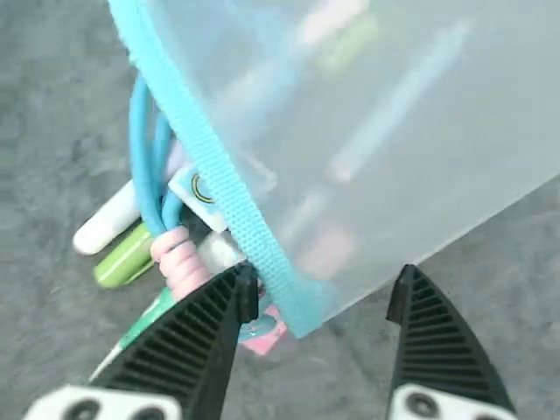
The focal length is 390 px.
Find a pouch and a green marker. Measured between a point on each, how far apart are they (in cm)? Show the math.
Pouch: pixel (394, 131), depth ~ 15.7 cm
Green marker: pixel (122, 254), depth ~ 14.9 cm
Gap across the image ~ 11.5 cm
Depth gap = 15.7 - 14.9 = 0.8 cm
Total distance = sqrt(gap across the image**2 + depth gap**2) = sqrt(11.5**2 + 0.8**2) = 11.5 cm
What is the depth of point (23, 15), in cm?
13.6
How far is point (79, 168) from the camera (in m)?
0.150
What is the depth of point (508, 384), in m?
0.191
